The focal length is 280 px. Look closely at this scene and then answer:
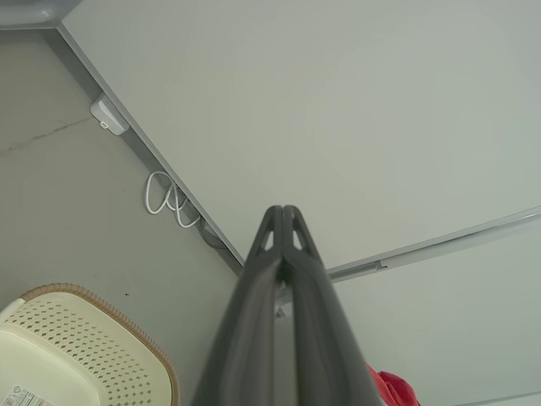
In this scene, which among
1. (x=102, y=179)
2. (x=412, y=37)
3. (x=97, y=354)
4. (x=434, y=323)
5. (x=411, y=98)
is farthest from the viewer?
(x=434, y=323)

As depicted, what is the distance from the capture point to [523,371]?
1.14 m

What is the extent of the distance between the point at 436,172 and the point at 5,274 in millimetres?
915

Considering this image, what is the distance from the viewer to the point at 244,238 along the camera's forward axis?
2.966 ft

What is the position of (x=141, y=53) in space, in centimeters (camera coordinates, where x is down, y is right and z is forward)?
(-34.0, -29.1, 62.8)

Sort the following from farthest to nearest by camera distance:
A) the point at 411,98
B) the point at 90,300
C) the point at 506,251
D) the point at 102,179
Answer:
the point at 506,251, the point at 102,179, the point at 411,98, the point at 90,300

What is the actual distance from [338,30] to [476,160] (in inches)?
18.69

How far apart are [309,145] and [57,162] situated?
559 mm

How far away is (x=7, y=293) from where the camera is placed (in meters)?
0.45

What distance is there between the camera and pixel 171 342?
0.69 meters

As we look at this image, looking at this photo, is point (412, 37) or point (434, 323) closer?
point (412, 37)

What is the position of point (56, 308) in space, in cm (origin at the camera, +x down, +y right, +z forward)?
(15.0, -30.4, 40.8)

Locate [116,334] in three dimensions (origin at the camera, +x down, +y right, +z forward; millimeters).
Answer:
(206, -240, 448)

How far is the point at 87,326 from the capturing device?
437mm

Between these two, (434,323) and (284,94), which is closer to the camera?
(284,94)

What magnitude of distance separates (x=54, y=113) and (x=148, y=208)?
297 mm

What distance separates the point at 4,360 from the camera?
1.324ft

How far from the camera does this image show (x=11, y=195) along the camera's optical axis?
0.50m

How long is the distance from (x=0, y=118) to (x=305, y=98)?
602 mm

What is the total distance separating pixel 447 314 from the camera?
3.246ft

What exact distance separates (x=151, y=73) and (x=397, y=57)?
55.7 centimetres

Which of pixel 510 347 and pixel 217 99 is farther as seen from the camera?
pixel 510 347

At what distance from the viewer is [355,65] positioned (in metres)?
0.58
